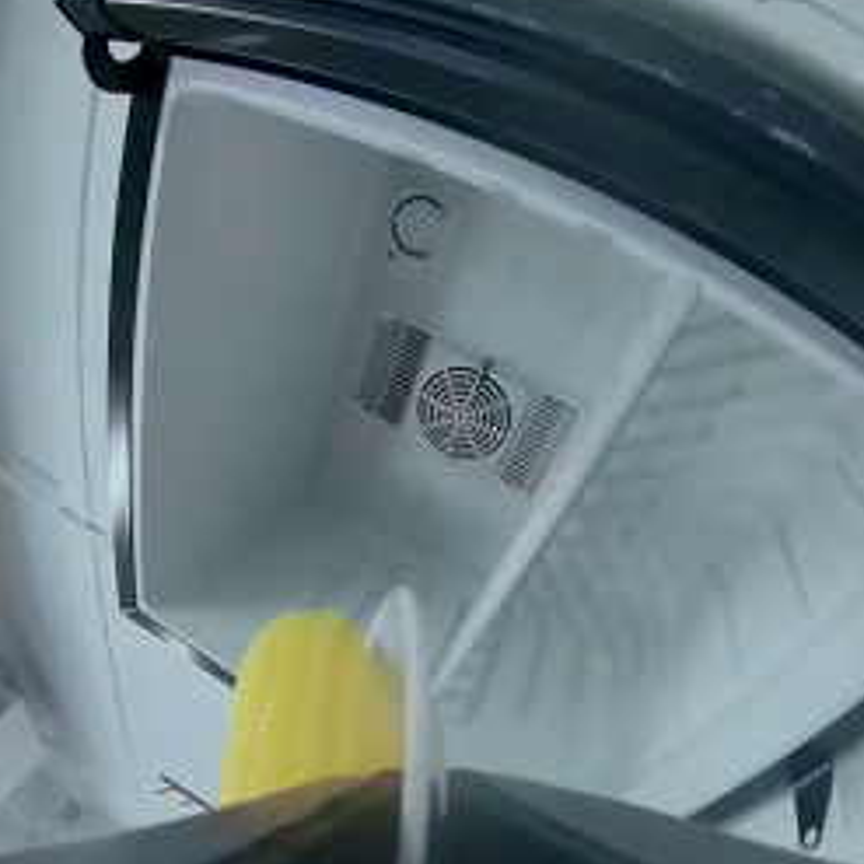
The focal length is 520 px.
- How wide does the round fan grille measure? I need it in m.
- 0.077 m
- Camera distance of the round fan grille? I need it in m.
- 0.427 m
